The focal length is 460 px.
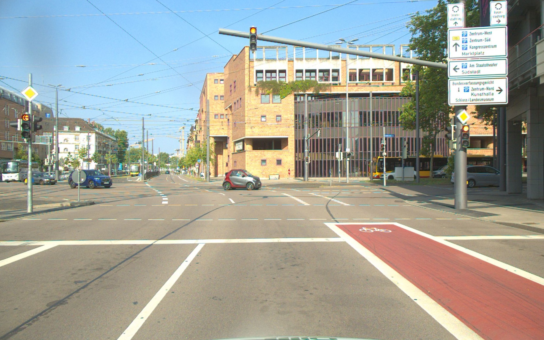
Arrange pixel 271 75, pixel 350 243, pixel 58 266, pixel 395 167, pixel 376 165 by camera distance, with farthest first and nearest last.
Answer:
pixel 271 75 → pixel 376 165 → pixel 395 167 → pixel 350 243 → pixel 58 266

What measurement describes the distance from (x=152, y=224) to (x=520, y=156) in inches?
848

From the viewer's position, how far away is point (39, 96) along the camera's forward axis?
15760 millimetres

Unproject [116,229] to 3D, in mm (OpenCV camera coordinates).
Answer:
(-3920, 1469, 11247)

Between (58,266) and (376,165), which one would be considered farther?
(376,165)

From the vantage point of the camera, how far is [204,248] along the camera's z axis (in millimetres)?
8735

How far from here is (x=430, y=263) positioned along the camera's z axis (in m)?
7.45

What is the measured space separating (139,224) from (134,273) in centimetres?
583

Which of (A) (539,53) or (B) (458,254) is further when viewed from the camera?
(A) (539,53)

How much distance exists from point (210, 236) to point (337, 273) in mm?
4170

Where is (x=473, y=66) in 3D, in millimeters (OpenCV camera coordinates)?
(7745, -3781, 18027)

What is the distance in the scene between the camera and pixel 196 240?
385 inches

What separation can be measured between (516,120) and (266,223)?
19.0 meters

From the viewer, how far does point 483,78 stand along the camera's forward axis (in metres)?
18.0

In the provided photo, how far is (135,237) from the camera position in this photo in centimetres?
1005

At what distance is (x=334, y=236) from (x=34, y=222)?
818cm

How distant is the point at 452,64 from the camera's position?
59.5ft

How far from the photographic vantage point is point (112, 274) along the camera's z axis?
657 cm

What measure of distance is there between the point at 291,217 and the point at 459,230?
17.0ft

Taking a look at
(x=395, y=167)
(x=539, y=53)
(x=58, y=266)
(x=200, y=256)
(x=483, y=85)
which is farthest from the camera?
(x=395, y=167)

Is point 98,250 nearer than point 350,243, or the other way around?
point 98,250

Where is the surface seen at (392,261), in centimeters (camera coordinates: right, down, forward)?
(192, 149, 757)

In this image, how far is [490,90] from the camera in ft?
58.8
